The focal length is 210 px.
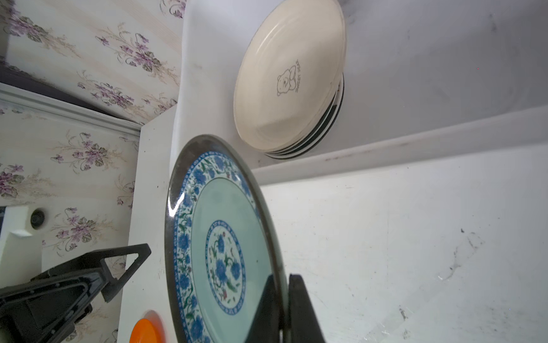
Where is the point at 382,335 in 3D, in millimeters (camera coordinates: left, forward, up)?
(-121, 237, -170)

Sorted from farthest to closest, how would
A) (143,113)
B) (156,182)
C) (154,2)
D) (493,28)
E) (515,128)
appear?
(143,113), (156,182), (154,2), (493,28), (515,128)

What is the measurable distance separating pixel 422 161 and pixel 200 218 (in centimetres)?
14.7

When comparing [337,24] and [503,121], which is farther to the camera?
[337,24]

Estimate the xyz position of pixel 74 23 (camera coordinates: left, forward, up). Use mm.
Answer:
(420, 454, 292)

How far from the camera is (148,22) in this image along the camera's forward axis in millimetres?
443

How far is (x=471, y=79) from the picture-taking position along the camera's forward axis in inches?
8.44

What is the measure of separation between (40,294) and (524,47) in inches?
19.09

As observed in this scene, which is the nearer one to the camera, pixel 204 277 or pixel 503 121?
pixel 503 121

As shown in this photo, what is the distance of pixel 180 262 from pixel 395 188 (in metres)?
0.235

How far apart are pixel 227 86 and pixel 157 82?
1.154 ft

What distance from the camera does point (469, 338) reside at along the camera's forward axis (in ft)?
0.637

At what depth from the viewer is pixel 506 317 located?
0.181 metres

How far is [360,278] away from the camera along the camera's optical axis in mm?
259

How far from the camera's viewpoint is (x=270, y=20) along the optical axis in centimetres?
30.6

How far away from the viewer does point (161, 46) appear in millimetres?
493

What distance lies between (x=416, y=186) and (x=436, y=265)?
0.077m

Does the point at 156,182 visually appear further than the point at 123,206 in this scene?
No

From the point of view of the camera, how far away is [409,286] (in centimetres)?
22.7

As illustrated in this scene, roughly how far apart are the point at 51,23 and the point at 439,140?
71.2 cm

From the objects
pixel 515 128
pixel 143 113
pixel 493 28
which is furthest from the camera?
pixel 143 113

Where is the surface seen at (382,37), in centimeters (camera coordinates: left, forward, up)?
(-14.9, 27.9, 17.2)

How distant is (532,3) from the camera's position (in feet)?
0.627
